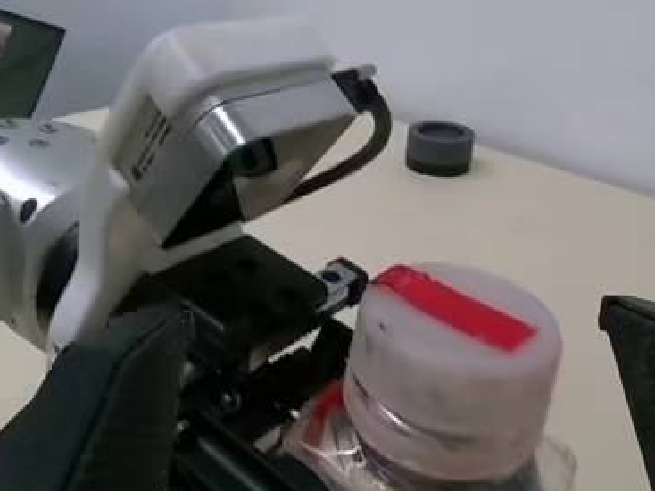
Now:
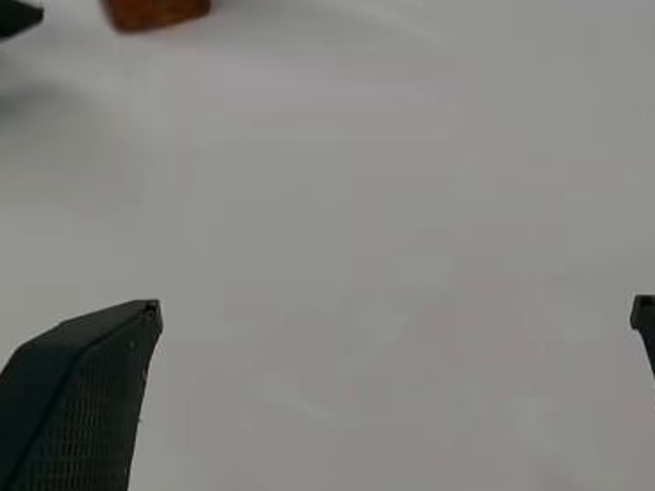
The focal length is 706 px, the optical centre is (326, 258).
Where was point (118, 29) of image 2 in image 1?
hidden
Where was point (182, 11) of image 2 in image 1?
hidden
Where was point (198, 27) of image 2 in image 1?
hidden
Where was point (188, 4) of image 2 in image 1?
hidden
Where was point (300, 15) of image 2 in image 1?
hidden
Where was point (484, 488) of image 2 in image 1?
out of view
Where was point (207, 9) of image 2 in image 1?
hidden
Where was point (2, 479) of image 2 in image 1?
on the gripper
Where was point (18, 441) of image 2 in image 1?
on the gripper
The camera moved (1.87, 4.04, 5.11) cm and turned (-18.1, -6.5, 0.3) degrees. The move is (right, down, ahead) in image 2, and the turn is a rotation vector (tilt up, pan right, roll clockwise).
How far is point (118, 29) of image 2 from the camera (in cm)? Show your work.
Match in image 1: hidden, so can't triangulate
Depth ≈ 35.1 cm
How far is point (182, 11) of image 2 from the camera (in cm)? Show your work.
Match in image 1: hidden, so can't triangulate
Depth ≈ 35.8 cm
